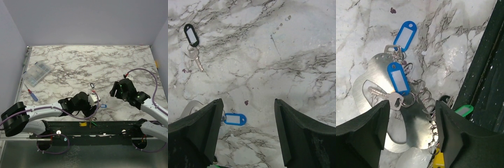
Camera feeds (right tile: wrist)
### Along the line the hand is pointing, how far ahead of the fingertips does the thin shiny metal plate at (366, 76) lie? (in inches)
2.3 in

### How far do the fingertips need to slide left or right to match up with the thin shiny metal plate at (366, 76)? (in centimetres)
left: 6.7 cm

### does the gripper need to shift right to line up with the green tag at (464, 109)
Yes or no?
yes

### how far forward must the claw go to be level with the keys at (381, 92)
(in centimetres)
4.3 cm

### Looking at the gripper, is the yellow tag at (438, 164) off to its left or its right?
right

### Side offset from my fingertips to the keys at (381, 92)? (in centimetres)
left: 4.6 cm

